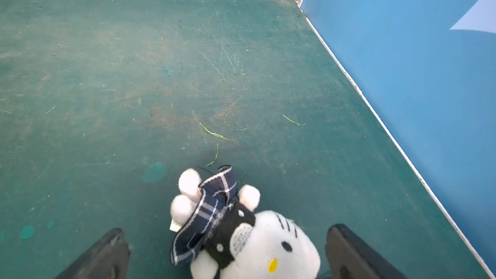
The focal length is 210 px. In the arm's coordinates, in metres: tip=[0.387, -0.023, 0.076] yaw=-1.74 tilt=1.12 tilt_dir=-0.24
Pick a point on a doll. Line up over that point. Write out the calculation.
Doll: at (245, 251)
Spot straight below the gripper: (223, 253)
Gap right in the image ≈ 0.012 m
Gap up in the image ≈ 0.001 m
Image right, in the arm's axes = (cos(yaw), sin(yaw)) = (cos(-1.74), sin(-1.74)) = (-0.168, -0.986)
Image up, in the arm's axes = (-sin(yaw), cos(yaw)) = (0.986, -0.168)
Move = gap right × image right + gap up × image up = 0.012 × (-0.168, -0.986) + 0.001 × (0.986, -0.168) = (-0.001, -0.012) m
New position = tip + move = (0.387, -0.023) + (-0.001, -0.012) = (0.386, -0.035) m
Distance to move = √((-0.001)² + (-0.012)²) = 0.012 m
Lined up before moving (within 0.02 m)? 0.012 < 0.02, so yes
